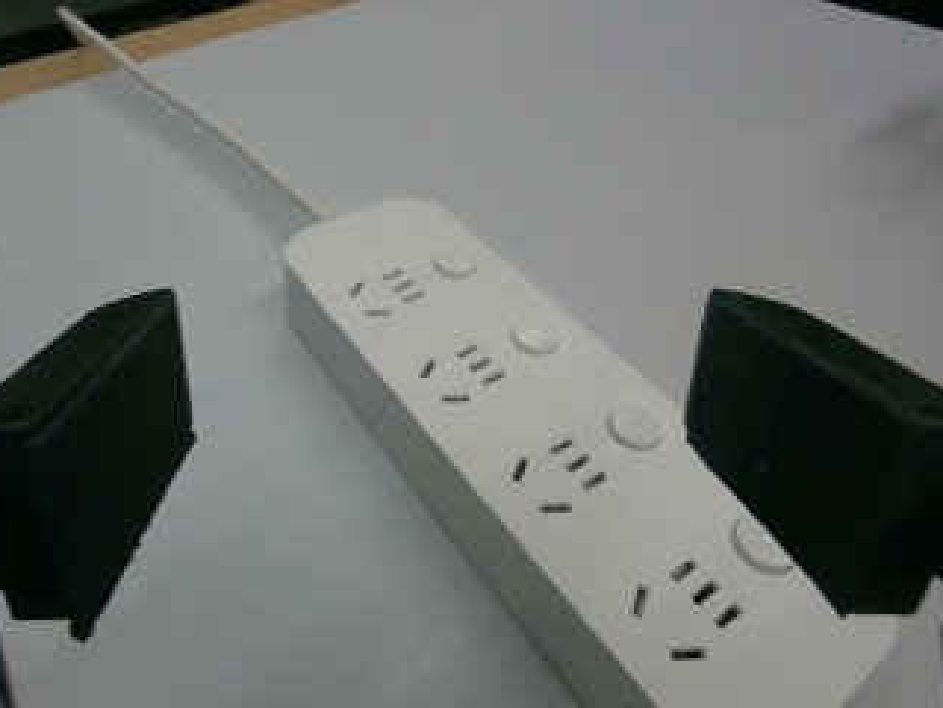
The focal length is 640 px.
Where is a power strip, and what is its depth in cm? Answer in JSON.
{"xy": [673, 615], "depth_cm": 14.1}
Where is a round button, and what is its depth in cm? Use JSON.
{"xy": [635, 429], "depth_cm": 17.3}
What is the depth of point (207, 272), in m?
0.266
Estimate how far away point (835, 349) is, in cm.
7.9
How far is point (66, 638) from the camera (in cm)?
16.4
